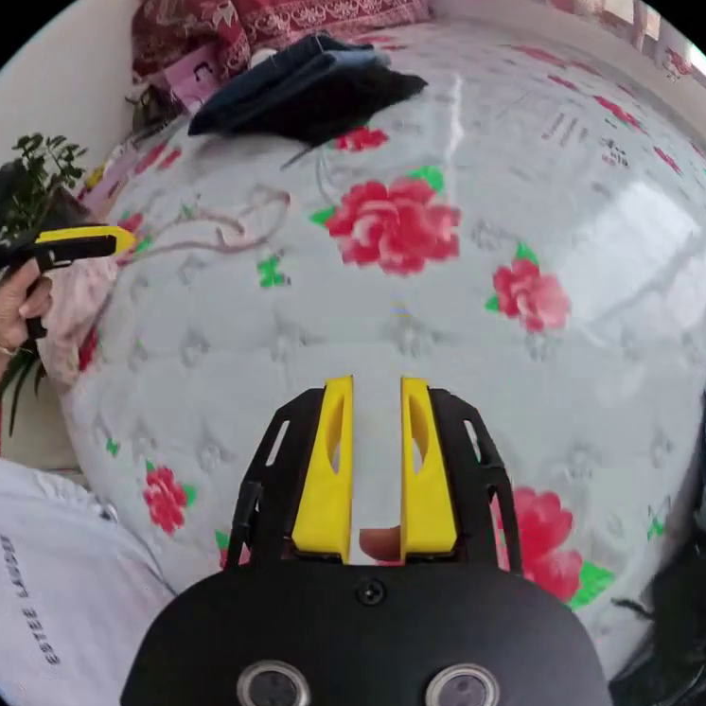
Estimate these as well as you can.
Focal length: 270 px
The camera sees pixel (384, 426) at a depth of two hundred eighteen millimetres.
Measured from the camera, pixel (535, 331) is two hundred thirteen millimetres away.
From the lens, pixel (125, 392) is about two hundred ninety-six millimetres away.
